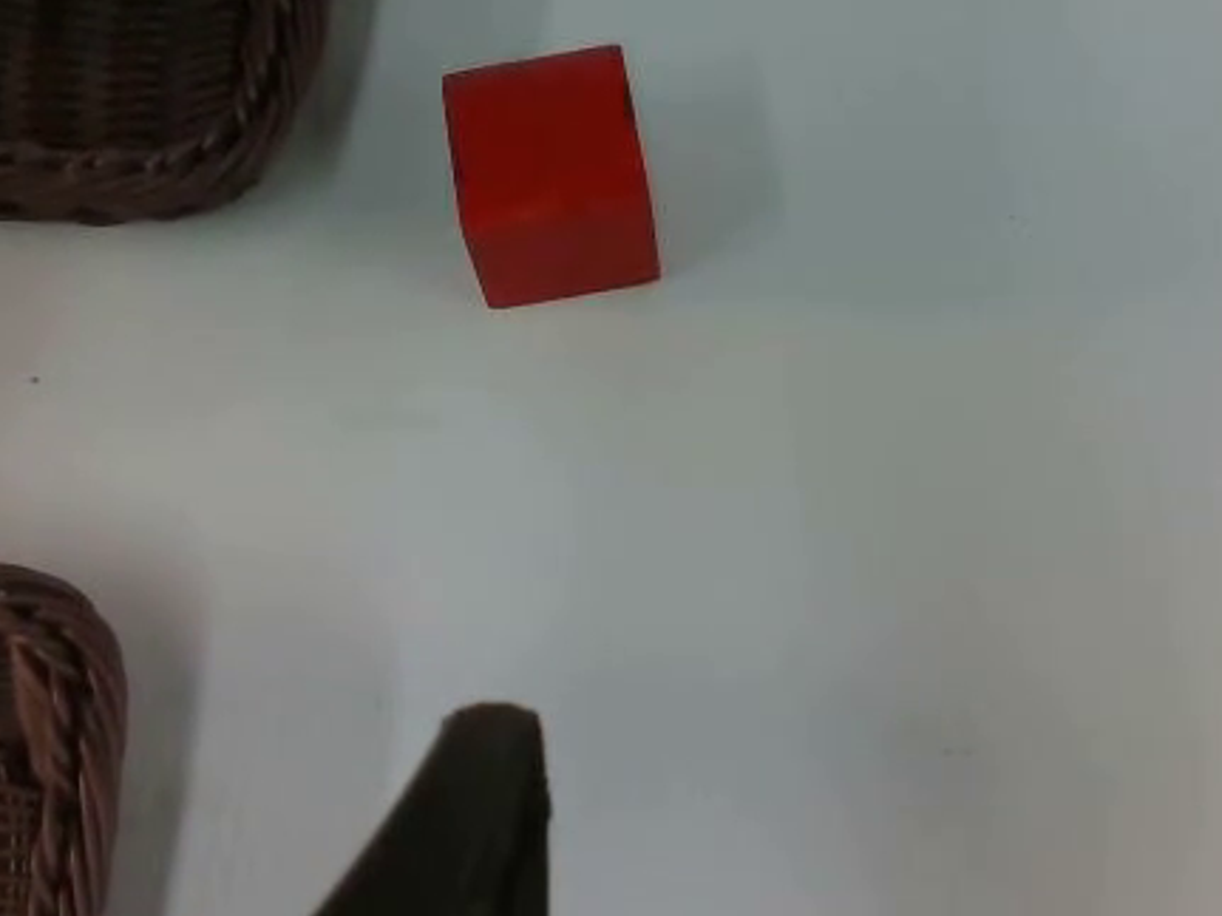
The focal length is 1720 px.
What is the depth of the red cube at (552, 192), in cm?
47.0
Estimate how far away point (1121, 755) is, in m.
0.42
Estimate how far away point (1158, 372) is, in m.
0.46
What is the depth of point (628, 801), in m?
0.42
